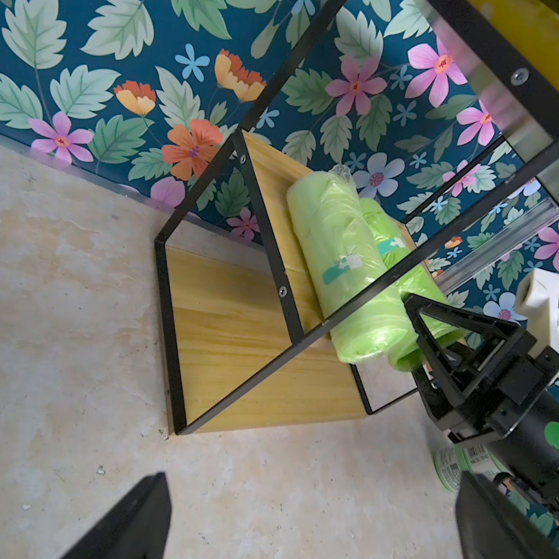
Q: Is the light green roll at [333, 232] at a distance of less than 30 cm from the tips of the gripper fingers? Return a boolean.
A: True
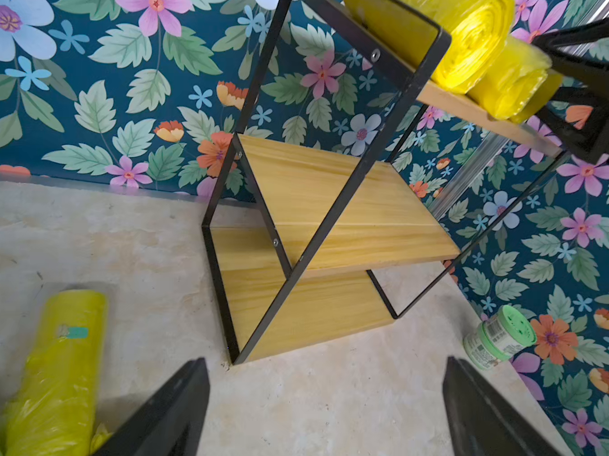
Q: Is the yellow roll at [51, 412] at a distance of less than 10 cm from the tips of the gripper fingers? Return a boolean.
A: False
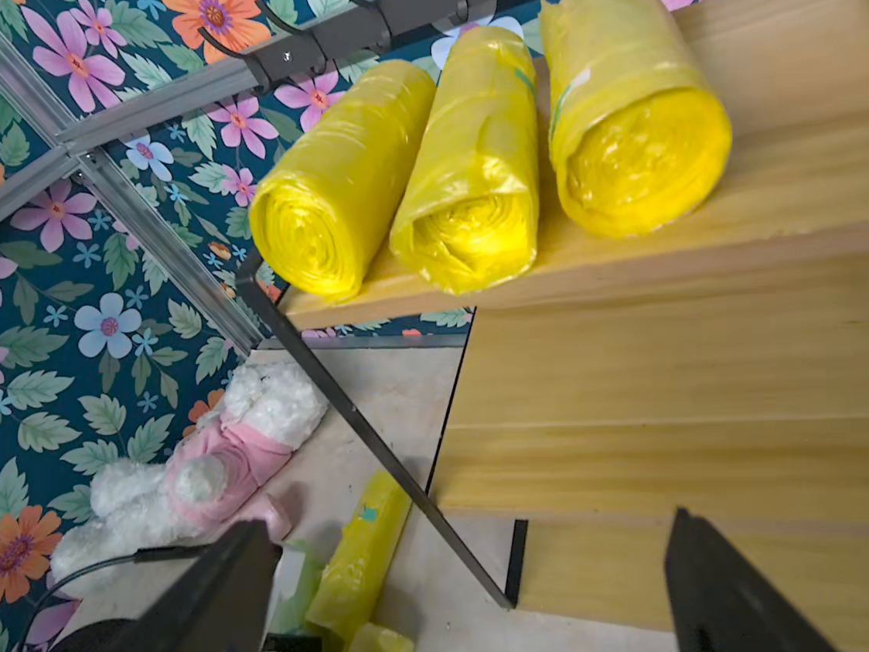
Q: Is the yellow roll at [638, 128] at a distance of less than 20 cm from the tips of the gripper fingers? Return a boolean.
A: True
